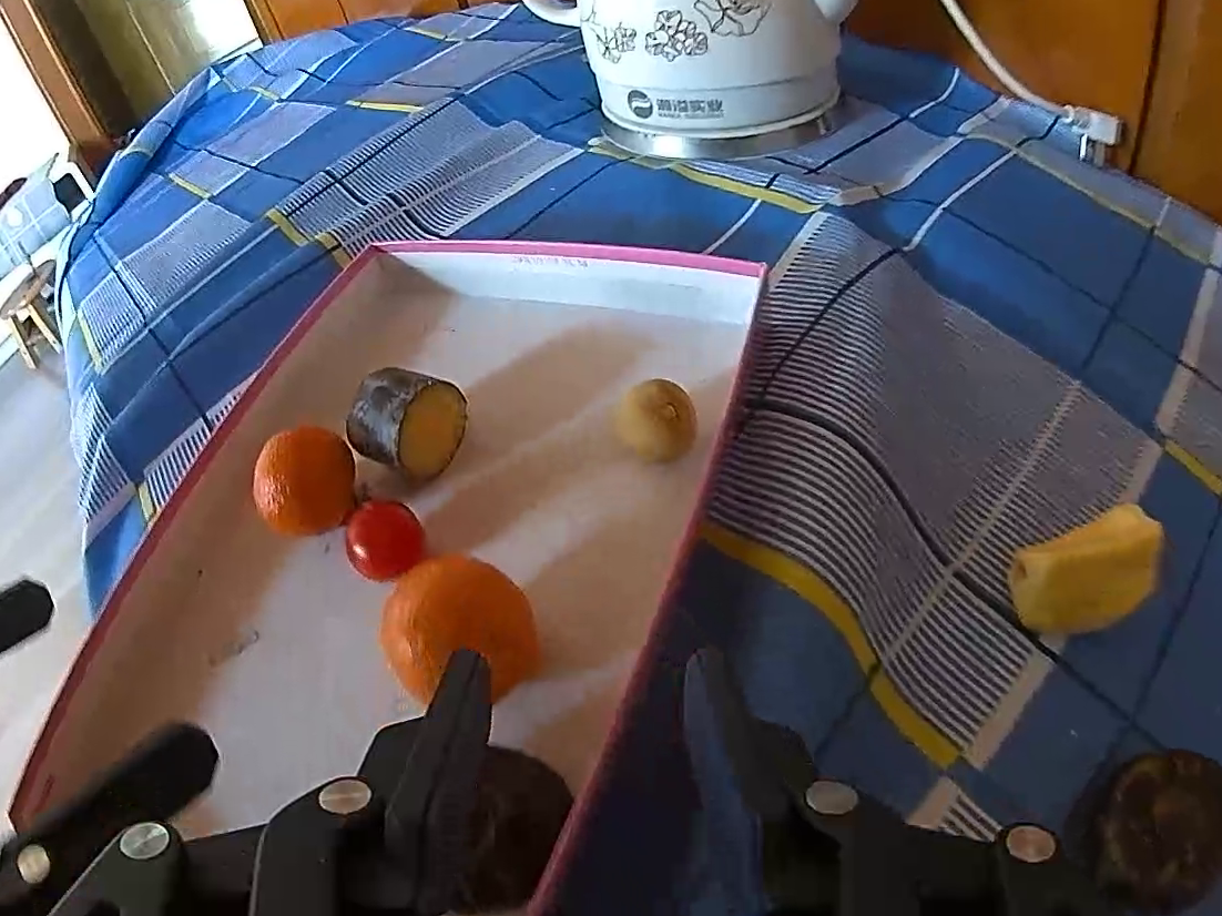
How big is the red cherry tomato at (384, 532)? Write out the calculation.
Physical size ≈ 2.5 cm
Edge pixels: (384, 500), (384, 580)
Size in pixels = 580 − 500 = 80 px
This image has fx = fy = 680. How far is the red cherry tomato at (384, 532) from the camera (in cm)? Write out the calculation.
Distance from the camera = focal length × physical size / size in pixels = 680 × 2.5 / 80 = 21.2 cm
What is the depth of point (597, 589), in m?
0.203
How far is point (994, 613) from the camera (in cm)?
17.7
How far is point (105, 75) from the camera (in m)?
2.627
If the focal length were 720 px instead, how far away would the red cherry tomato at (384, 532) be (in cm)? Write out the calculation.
Distance from the camera = focal length × physical size / size in pixels = 720 × 2.5 / 80 = 22.5 cm
